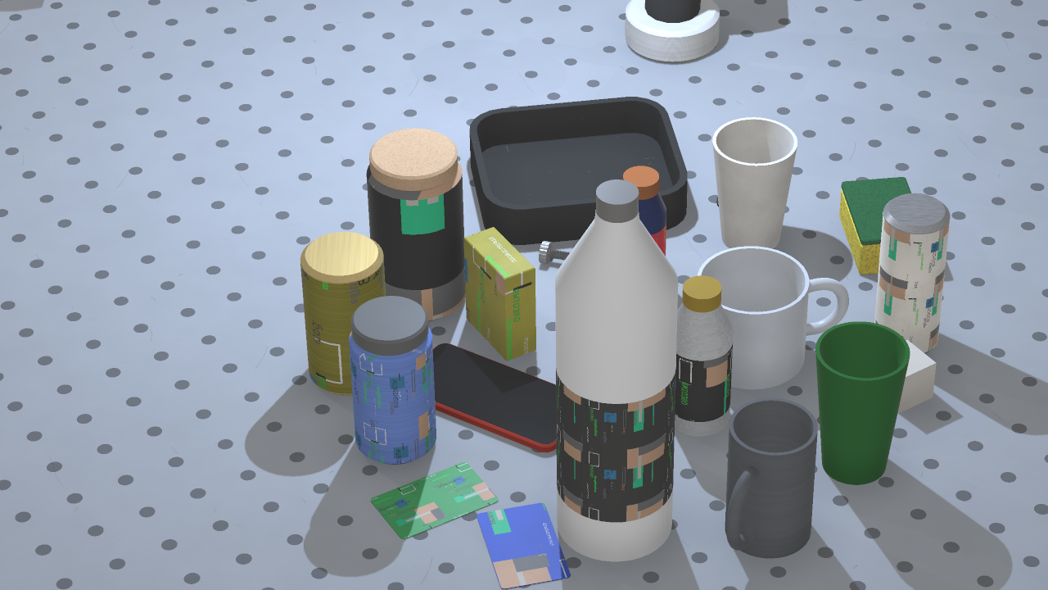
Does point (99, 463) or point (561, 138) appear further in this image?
point (561, 138)

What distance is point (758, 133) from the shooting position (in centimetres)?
240.9

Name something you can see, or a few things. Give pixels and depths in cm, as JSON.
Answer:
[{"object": "mug", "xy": [769, 312], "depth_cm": 223.0}, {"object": "card", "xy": [434, 500], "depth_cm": 217.4}]

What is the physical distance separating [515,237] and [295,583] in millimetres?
451

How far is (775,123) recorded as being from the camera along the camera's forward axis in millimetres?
2397

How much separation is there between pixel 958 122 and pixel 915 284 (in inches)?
14.28

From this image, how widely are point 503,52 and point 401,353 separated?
0.610 meters

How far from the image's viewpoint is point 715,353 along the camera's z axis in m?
2.182

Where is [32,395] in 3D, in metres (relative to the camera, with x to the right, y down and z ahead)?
(-0.399, 0.081, 2.282)

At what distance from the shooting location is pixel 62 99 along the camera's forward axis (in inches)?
103.26

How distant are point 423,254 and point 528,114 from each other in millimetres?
280

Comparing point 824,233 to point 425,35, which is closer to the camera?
point 824,233

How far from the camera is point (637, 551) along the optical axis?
2116mm

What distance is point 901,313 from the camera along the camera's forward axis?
7.458 feet

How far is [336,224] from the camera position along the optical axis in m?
2.462

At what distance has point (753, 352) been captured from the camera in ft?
7.389

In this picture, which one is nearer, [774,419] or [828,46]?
[774,419]

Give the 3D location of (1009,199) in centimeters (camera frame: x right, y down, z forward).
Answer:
(42.8, -8.4, 247.7)
